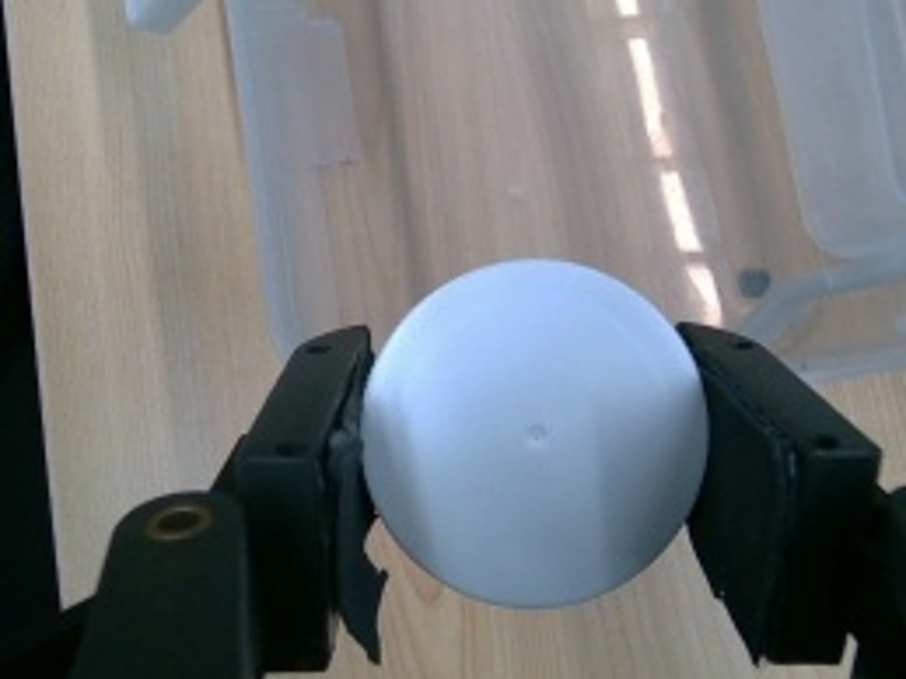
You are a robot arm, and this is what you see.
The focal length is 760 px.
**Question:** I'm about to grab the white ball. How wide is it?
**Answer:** From the image, the width of the white ball is estimated at 39mm.

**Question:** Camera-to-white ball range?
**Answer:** The estimated depth of the white ball from the camera is 86mm.

